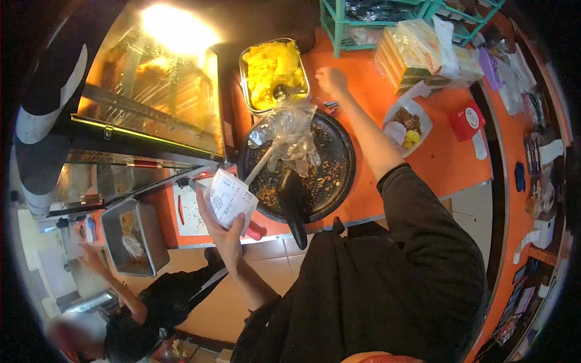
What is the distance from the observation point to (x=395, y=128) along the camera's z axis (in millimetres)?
489

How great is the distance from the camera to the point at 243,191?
0.327 metres

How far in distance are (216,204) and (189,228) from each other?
0.470 meters

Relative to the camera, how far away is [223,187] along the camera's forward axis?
12.13 inches

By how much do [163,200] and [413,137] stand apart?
3.258 feet

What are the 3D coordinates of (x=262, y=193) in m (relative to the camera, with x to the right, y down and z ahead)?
(-0.095, 0.018, 0.560)

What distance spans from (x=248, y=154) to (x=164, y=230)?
0.520m

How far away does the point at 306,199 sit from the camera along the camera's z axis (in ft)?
1.801

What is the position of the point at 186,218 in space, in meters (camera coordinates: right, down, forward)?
(-0.430, 0.123, 0.651)

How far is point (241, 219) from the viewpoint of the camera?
31.8 centimetres

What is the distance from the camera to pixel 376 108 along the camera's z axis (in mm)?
541

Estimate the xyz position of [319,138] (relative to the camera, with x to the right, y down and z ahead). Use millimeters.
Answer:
(76, -149, 544)

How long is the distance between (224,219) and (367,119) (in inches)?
13.45

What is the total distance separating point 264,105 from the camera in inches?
21.63

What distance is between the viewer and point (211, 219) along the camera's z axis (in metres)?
0.299

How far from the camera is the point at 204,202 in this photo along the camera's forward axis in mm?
301
